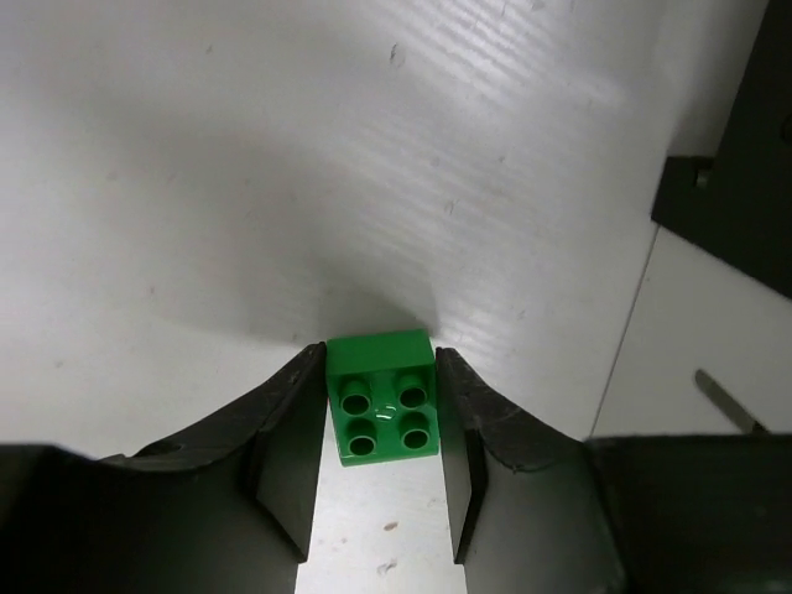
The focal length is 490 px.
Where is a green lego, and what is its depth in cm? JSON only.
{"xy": [380, 374], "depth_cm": 13.9}
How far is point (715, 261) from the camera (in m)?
0.123
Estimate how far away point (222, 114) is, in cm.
12.0
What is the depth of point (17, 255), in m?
0.131
